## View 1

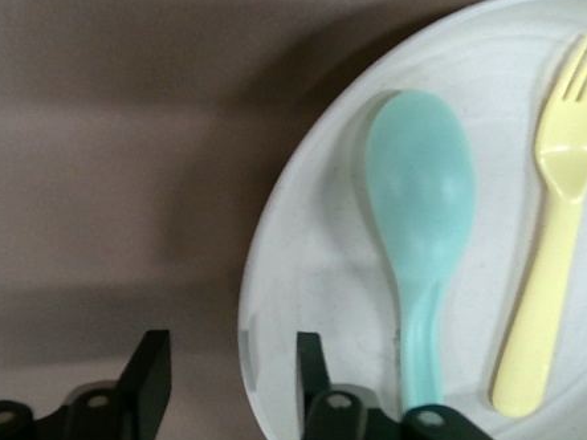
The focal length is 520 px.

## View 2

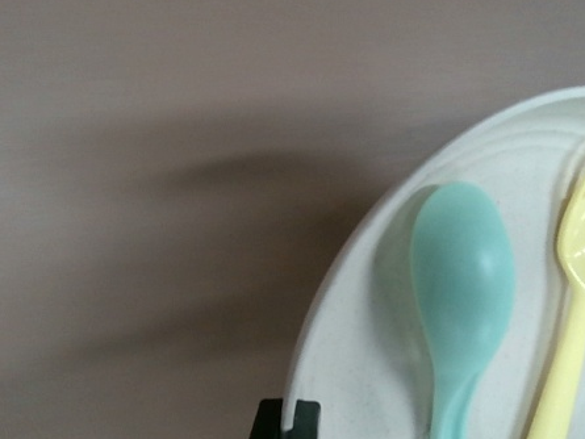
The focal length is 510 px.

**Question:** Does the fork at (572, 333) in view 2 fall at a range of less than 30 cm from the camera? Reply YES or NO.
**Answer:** YES

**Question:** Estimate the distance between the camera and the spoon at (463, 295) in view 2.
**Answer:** about 15.3 cm

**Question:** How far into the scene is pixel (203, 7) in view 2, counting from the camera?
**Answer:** about 22.3 cm

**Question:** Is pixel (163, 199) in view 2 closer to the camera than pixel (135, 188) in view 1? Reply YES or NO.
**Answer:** NO

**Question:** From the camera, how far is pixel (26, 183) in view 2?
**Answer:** about 20.7 cm

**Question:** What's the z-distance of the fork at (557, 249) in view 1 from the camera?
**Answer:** about 20.2 cm

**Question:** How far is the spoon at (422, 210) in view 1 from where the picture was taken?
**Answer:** about 16.7 cm

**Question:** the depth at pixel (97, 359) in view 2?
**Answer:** about 21.9 cm

